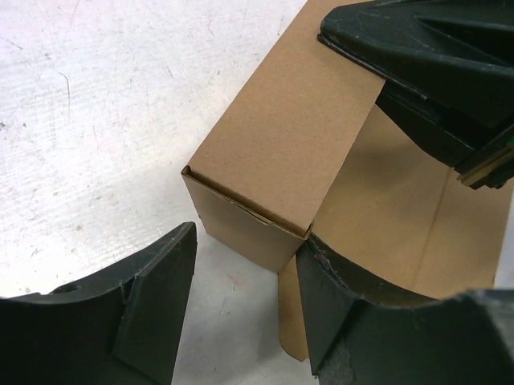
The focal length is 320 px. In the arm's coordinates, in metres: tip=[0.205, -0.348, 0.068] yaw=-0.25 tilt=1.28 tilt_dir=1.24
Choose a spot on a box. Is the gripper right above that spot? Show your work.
Box: pixel (265, 160)
Where the gripper would land: (244, 232)
Offset right in the picture ≈ -0.002 m
Offset up in the picture ≈ 0.014 m
Picture right, in the arm's axes = (cos(yaw), sin(yaw)) = (cos(-0.25), sin(-0.25)) = (0.969, -0.247)
Picture up, in the arm's axes = (-sin(yaw), cos(yaw)) = (0.247, 0.969)
Move = offset right × picture right + offset up × picture up = -0.002 × (0.969, -0.247) + 0.014 × (0.247, 0.969) = (0.002, 0.014) m
Goal = tip + move = (0.205, -0.348) + (0.002, 0.014) = (0.207, -0.334) m
Length of the move = √(0.002² + 0.014²) = 0.014 m
Lined up (within 0.02 m)? 0.014 < 0.02, so yes
